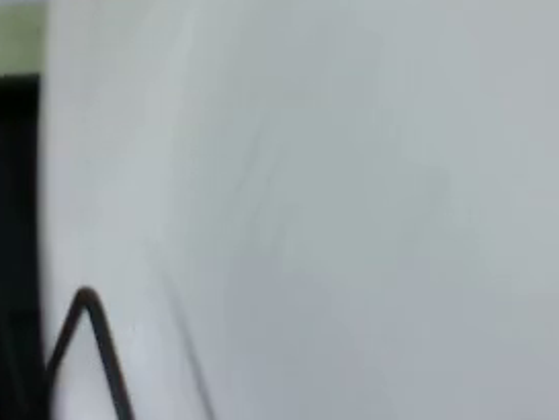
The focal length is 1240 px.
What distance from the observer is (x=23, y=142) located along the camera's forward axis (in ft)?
1.07

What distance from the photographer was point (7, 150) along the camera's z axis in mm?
322

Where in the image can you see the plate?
(398,214)

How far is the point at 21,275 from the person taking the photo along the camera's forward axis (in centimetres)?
30.5

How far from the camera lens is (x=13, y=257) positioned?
30.7cm

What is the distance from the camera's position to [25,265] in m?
0.31

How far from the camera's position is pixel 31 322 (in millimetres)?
299
